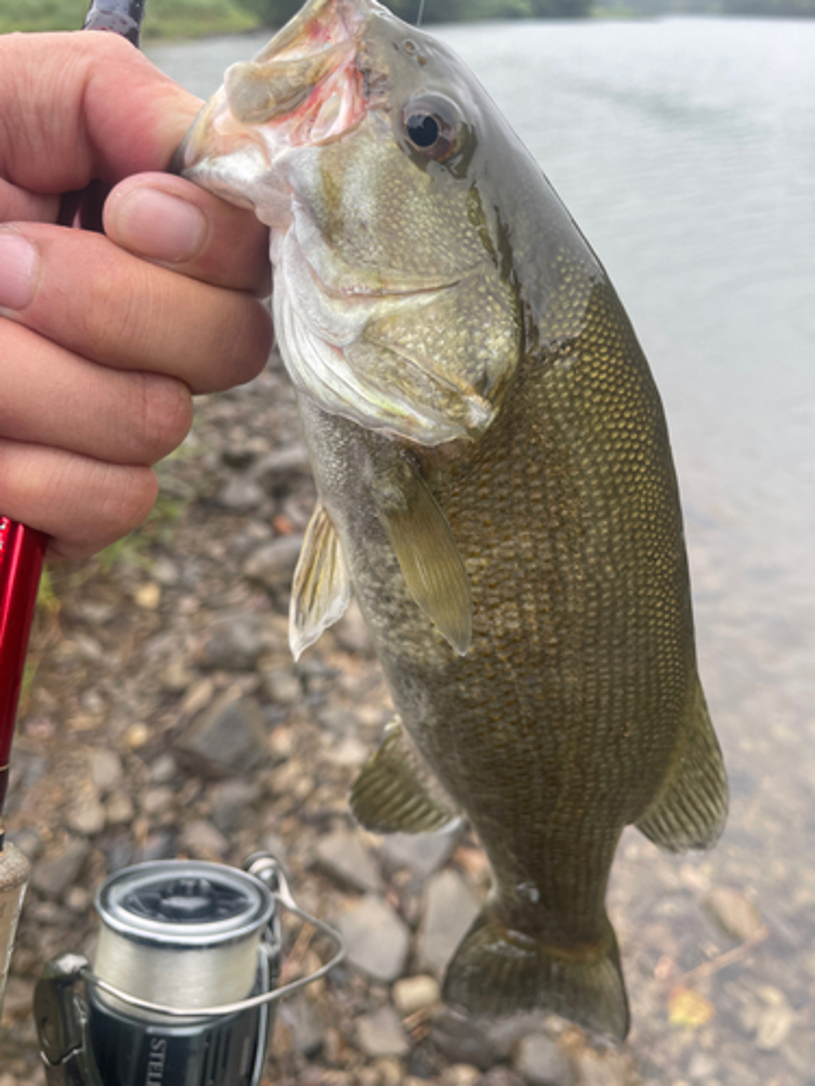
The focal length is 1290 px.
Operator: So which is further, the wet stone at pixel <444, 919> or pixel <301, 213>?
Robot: the wet stone at pixel <444, 919>
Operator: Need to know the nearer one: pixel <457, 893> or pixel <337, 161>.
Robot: pixel <337, 161>
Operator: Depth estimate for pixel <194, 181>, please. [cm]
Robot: roughly 46.1 cm
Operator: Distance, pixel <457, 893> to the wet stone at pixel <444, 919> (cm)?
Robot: roughly 2.3 cm
